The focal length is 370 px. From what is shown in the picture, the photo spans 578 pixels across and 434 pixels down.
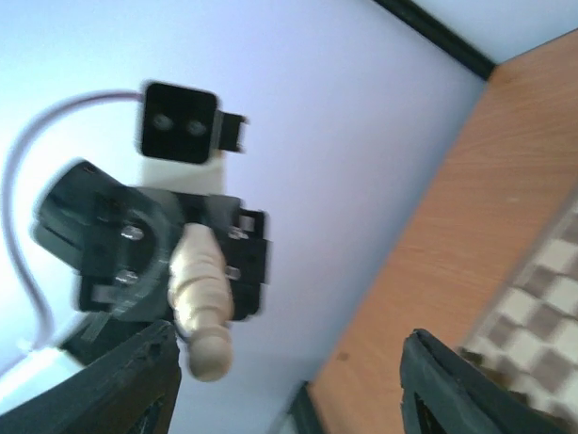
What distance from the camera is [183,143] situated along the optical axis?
0.206 metres

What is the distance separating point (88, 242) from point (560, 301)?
1.193 ft

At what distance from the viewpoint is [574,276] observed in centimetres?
31.2

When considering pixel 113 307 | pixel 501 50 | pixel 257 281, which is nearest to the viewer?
pixel 113 307

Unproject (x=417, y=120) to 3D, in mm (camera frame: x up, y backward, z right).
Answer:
(195, -738, 259)

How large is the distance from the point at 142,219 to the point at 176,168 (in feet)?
0.141

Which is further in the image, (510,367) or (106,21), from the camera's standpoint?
(106,21)

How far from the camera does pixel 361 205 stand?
734mm

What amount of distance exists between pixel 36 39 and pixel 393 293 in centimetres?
74.1

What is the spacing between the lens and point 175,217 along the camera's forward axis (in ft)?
0.433

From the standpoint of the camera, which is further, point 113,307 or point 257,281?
point 257,281

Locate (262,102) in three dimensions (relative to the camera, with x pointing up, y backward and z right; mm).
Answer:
(216, -692, -50)

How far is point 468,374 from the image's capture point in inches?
2.63

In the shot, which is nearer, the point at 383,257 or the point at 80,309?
the point at 80,309

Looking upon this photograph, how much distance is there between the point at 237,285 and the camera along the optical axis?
203 millimetres

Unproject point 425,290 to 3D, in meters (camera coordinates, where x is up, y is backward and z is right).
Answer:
(-0.105, -0.527, 0.196)

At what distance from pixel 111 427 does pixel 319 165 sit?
0.674 metres

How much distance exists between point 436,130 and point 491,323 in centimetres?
48.5

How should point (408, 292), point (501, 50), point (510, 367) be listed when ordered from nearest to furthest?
point (510, 367) → point (408, 292) → point (501, 50)

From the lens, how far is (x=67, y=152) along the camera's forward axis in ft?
2.104

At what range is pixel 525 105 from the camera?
0.546 metres

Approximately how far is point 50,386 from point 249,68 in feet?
1.898

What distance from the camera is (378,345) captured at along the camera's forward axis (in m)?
0.556
